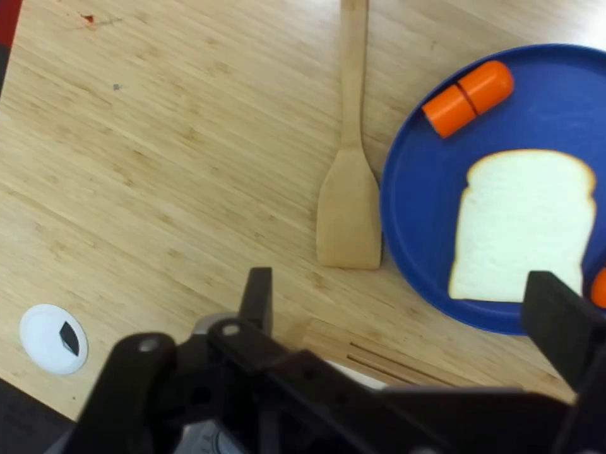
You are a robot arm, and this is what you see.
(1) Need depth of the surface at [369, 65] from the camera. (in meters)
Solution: 0.403
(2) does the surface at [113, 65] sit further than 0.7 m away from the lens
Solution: No.
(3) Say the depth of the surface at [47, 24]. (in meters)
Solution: 0.464
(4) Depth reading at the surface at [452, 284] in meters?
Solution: 0.415
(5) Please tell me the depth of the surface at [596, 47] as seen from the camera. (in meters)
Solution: 0.359
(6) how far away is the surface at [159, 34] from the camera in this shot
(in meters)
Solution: 0.440
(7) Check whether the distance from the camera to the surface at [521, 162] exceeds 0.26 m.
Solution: Yes.
